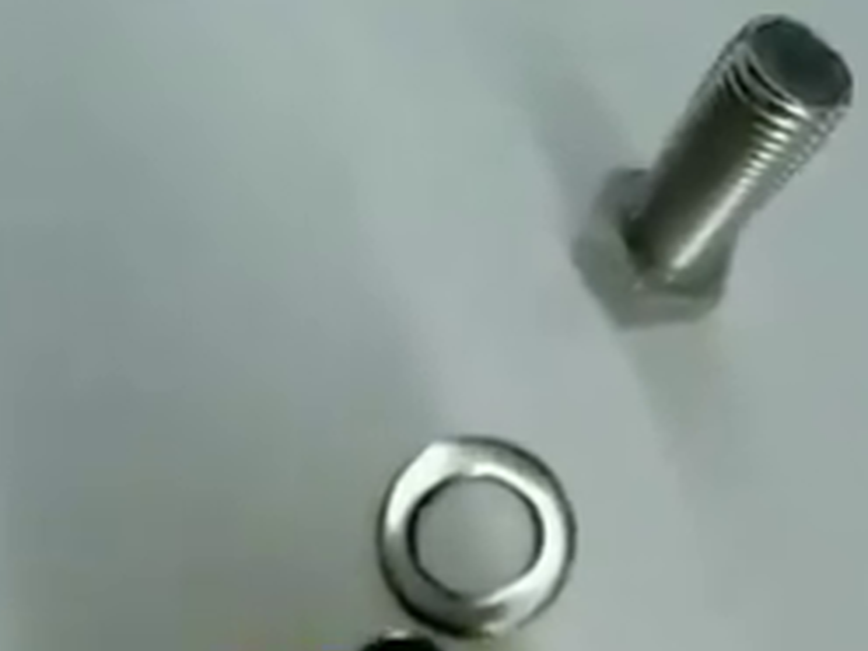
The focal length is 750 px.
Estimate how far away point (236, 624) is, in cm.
12.2
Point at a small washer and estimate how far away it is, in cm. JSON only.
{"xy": [456, 460], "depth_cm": 13.0}
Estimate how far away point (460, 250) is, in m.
0.14
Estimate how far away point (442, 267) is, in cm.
14.1
